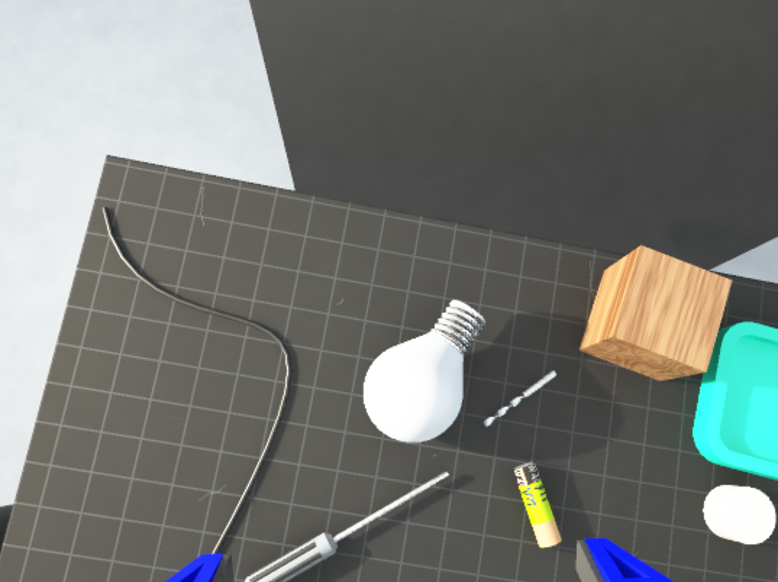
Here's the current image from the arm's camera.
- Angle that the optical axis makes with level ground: 77°
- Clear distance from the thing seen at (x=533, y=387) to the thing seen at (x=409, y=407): 28 mm
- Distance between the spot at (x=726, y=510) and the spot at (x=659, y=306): 134 mm
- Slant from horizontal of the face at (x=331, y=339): 0°
